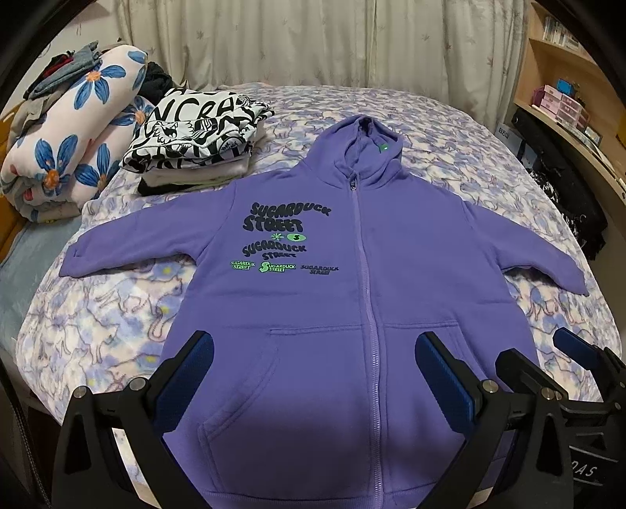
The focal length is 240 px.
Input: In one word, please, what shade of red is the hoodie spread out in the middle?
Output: Purple
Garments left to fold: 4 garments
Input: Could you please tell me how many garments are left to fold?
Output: 4 garments
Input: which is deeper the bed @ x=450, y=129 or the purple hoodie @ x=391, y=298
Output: The bed sits farther back.
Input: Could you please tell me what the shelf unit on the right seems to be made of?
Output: Light-coloured wood
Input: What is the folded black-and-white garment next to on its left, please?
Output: The rolled floral quilt
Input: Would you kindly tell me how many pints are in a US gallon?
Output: There are 8 US pints in a US gallon.
